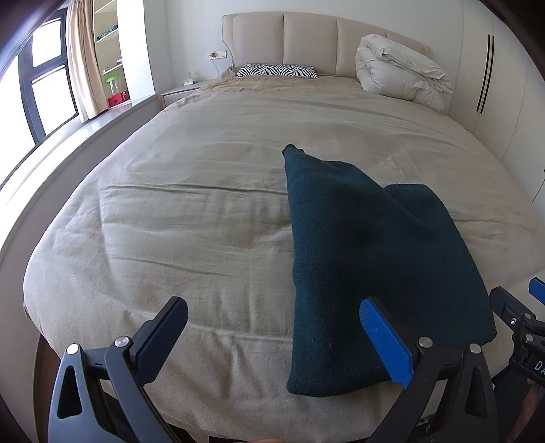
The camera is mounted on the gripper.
| distance camera to the spot at (322,401) | 138 mm. |
| 3D distance between the spot at (322,401) and the spot at (302,341) | 72 mm. |
| viewer distance to the spot at (398,330) | 72 mm. |
| the spot at (249,77) vs the spot at (231,385) depth delta | 1029 mm. |
| the spot at (125,338) vs the spot at (302,341) closest | The spot at (125,338). |
| the spot at (387,263) observed depth | 177 mm. |
